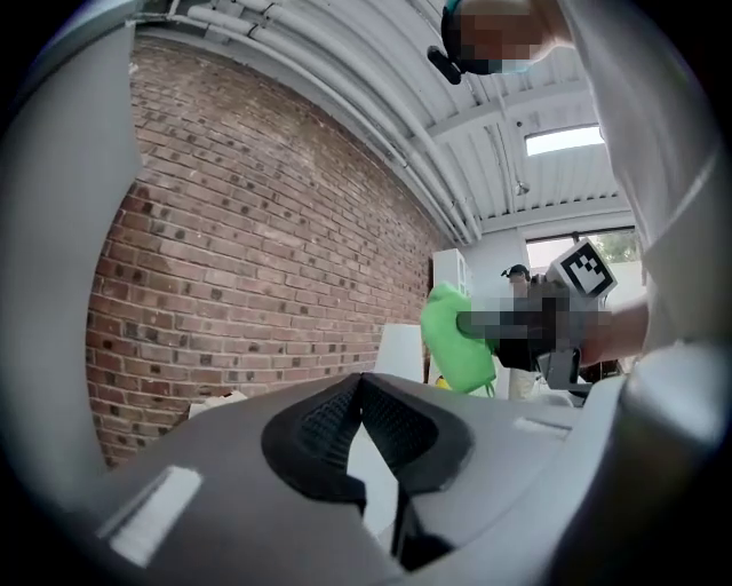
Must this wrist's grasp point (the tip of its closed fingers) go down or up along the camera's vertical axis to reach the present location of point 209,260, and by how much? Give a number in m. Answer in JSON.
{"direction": "up", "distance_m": 0.158}

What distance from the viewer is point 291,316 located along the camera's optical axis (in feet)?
2.358

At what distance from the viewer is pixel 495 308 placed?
0.557 feet

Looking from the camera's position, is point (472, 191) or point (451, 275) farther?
point (472, 191)

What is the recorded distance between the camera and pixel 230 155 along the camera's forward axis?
0.533m

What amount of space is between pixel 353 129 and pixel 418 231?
115.9 centimetres

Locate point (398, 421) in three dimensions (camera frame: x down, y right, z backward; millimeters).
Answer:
(60, 16, -66)

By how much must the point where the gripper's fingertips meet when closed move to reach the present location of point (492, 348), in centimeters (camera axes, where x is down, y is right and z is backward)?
(2.2, 15.8, -7.4)

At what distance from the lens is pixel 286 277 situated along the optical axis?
2.363ft

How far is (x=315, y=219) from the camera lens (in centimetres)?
84.9

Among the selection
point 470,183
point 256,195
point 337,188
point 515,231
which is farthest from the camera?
point 515,231

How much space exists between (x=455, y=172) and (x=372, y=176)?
136.4 centimetres

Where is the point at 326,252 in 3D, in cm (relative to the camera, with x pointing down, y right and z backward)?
(-19.5, -18.7, -88.7)

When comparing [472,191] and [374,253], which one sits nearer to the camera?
[374,253]

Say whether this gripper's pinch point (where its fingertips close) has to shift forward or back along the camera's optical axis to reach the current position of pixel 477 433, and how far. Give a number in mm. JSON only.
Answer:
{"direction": "back", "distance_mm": 70}

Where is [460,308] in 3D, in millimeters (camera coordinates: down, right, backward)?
(25, 128, -206)

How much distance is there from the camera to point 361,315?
1.035 meters

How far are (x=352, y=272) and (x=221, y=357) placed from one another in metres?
0.767

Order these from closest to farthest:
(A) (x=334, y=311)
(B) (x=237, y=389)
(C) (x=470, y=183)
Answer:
(B) (x=237, y=389), (A) (x=334, y=311), (C) (x=470, y=183)

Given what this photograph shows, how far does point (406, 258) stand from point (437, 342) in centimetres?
137.3

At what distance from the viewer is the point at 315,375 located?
0.767 m

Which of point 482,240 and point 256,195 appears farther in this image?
point 482,240

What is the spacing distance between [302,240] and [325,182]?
422 millimetres

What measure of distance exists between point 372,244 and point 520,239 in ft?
9.285

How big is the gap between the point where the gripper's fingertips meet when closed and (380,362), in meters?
0.423

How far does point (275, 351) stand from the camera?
649 mm

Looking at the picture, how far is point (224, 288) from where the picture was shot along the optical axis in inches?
21.13
